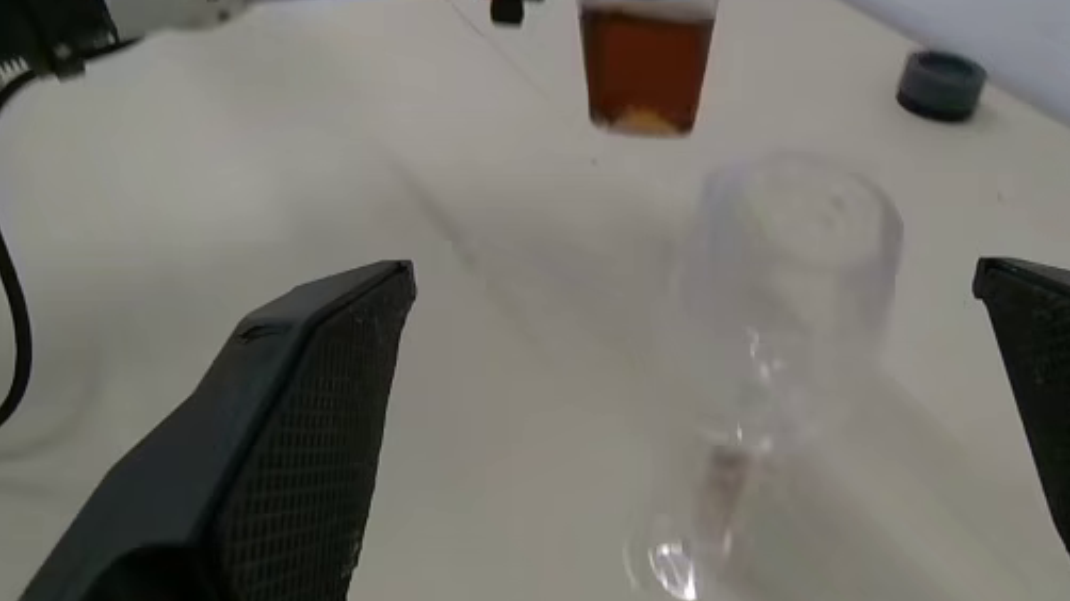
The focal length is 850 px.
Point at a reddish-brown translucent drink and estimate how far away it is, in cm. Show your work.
Location: (644, 71)
Edge pixels: (584, 69), (701, 79)
Apparent span = √((701 − 584)² + (79 − 69)²) = 117 px
Actual span ≈ 5.1 cm
Depth = focal length × actual span / apparent span = 850 × 5.1 / 117 = 37.1 cm
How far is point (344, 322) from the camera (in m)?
0.080
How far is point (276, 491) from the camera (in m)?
0.065
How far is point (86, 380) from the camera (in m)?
0.368
